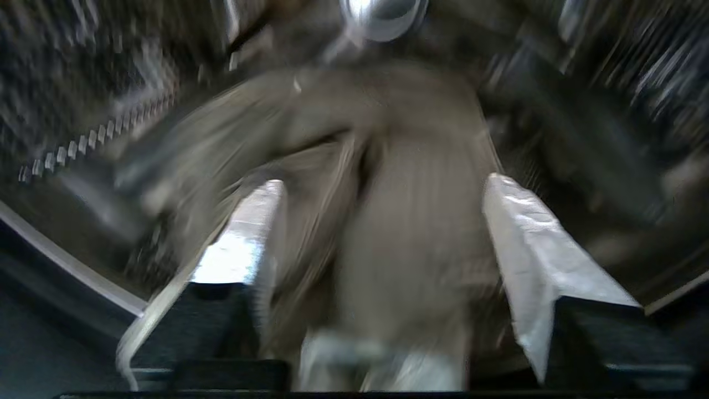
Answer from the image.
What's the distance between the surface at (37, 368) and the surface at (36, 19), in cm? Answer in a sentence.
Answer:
The surface at (37, 368) and the surface at (36, 19) sit about 24.0cm from each other.
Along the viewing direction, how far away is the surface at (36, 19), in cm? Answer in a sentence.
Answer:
The camera is separated from the surface at (36, 19) by 25.7cm.
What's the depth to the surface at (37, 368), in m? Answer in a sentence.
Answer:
Relative to the camera, the surface at (37, 368) sits at a depth of 0.194m.
